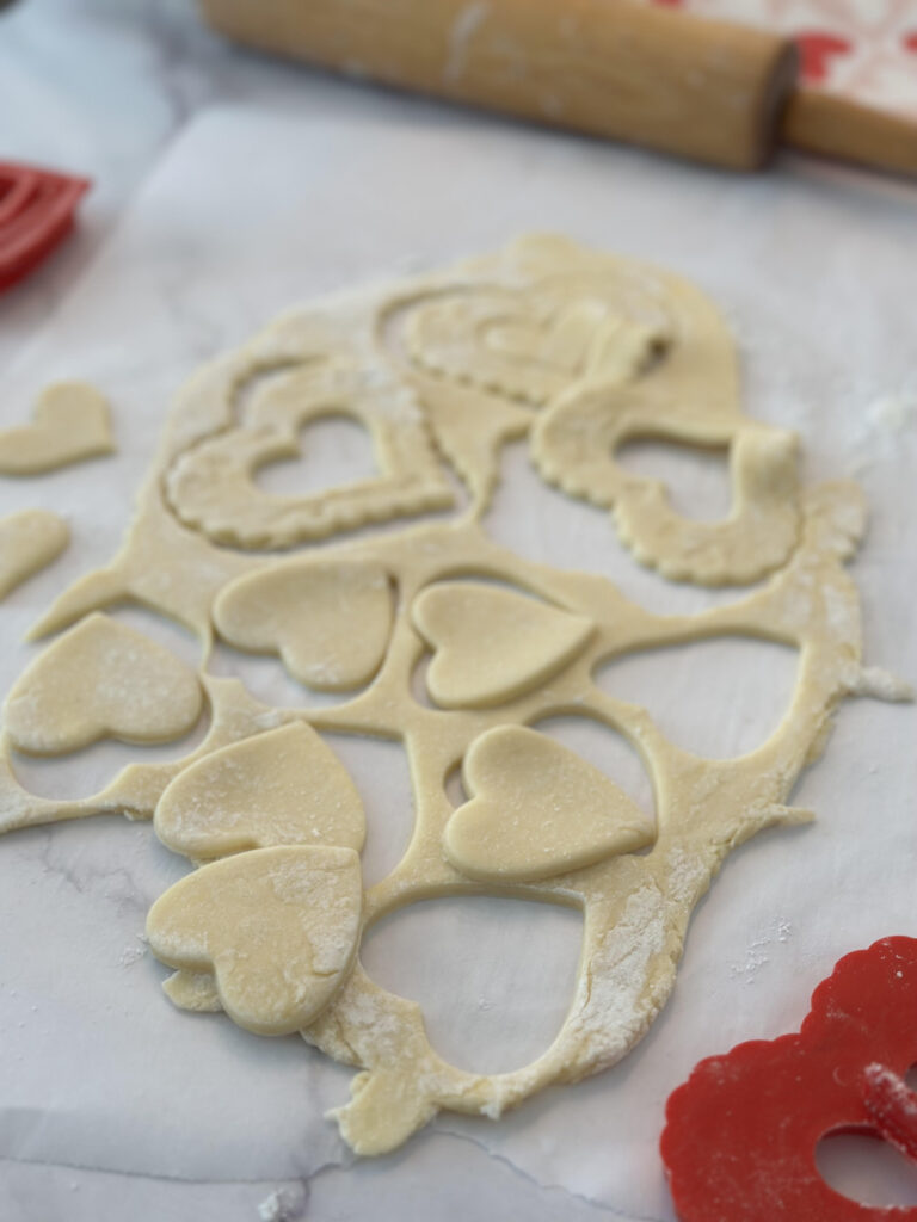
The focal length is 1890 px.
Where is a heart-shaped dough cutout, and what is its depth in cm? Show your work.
Position in the image: (266, 930)
Opposite edges: (149, 943), (359, 920)
Apparent size = sqrt((359 - 149)^2 + (943 - 920)^2) = 211 px
True size: about 4.8 cm
Distance from the camera = focal length * true size / apparent size = 1890 * 4.8 / 211 = 43.0 cm
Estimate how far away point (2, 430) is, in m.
0.564
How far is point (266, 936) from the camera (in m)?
0.427
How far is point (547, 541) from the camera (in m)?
0.539
